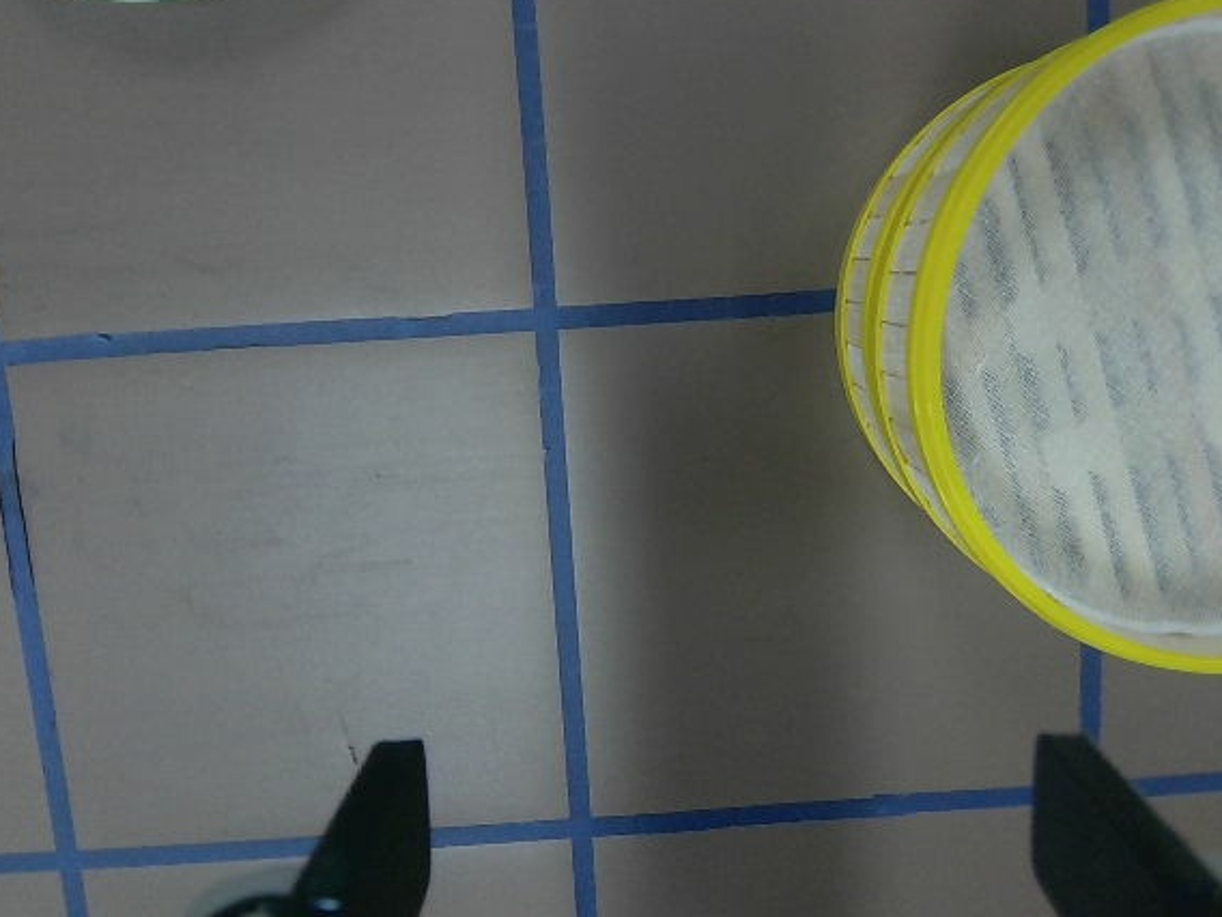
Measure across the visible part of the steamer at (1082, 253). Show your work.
Physical span ≈ 19.9 cm
Opposite edges: (1082, 39), (1082, 640)
Span in the image = 640 - 39 = 601 px
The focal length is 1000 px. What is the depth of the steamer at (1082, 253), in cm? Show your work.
Distance from the camera = focal length × physical span / span in the image = 1000 × 19.9 / 601 = 33.1 cm
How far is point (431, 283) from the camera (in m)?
0.431
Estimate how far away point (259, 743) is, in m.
0.460
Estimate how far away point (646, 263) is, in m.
0.432
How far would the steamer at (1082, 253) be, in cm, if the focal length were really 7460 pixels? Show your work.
Distance from the camera = focal length × physical span / span in the image = 7460 × 19.9 / 601 = 247.0 cm
